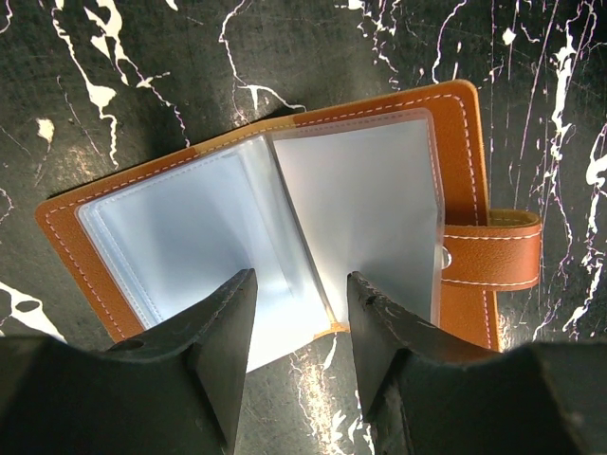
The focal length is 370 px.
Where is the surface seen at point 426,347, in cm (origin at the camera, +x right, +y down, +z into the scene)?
(2.4, 2.3, 7.4)

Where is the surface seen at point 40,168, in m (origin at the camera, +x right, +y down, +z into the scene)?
(-0.090, -0.021, 0.124)

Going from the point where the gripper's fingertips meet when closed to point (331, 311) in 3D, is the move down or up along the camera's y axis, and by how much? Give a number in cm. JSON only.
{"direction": "down", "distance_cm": 1.9}

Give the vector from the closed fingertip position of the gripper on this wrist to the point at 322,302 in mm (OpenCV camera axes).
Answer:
(11, 15, 28)

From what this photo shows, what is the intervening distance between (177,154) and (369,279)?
0.084 metres

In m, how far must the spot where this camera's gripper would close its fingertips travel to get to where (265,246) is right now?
0.022

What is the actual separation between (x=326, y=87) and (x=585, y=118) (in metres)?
0.147

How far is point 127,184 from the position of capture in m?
0.133

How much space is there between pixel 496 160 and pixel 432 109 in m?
0.099

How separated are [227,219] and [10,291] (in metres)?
0.082

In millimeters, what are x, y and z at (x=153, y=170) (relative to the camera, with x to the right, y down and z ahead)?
(-55, -22, 135)

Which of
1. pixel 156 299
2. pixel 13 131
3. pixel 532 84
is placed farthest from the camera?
pixel 532 84

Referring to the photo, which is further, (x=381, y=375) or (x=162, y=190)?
(x=162, y=190)

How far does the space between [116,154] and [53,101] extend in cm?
2.4

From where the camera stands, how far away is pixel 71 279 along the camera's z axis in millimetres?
138

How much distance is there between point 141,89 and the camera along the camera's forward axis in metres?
0.126

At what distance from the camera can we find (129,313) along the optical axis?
0.148 m

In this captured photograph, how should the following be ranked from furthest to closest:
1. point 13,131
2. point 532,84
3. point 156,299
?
point 532,84 → point 156,299 → point 13,131

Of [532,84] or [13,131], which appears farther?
[532,84]

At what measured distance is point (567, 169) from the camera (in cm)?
20.1

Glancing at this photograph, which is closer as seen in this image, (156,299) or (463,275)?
(463,275)

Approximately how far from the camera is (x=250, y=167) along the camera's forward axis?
14.5 cm

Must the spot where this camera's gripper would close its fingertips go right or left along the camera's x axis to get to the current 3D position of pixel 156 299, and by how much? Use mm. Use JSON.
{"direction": "left", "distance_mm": 59}

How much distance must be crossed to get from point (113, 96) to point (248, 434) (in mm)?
169

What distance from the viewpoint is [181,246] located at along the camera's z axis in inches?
5.80

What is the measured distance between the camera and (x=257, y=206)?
0.496ft

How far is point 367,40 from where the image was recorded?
14.4 cm
